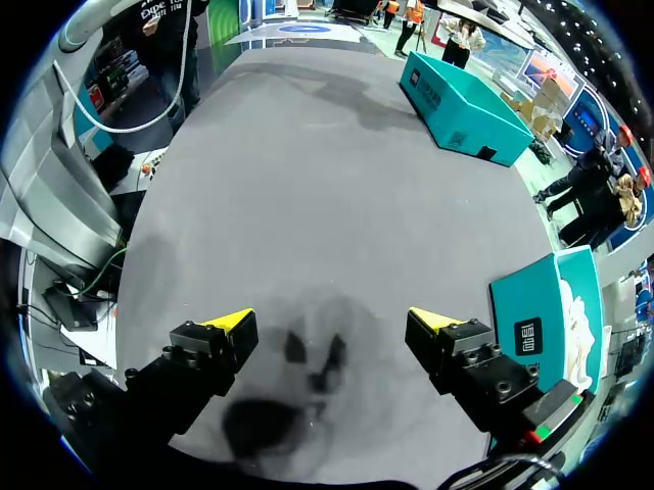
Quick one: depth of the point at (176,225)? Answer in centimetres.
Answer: 28.4 centimetres
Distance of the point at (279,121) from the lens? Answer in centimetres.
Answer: 41.2 centimetres
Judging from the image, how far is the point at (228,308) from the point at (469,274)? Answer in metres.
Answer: 0.367 metres
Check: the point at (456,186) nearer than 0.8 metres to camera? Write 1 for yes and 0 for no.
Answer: 1
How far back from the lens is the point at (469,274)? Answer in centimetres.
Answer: 30.3 centimetres
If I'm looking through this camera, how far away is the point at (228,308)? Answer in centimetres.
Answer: 24.4 centimetres
